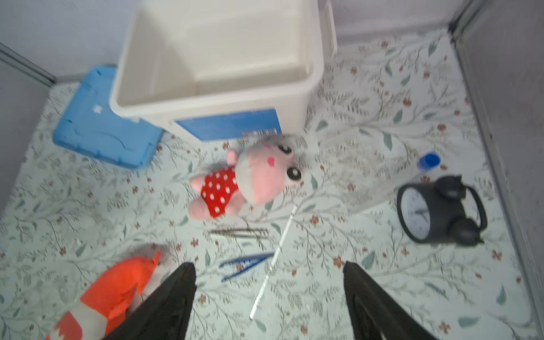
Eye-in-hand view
Input: If the wrist turned the camera away from the alarm clock, would it be turning right or left?
Output: Left.
Input: To get the alarm clock out of the picture by the longest sideways route, do I slide it left or right?
Output: Left.
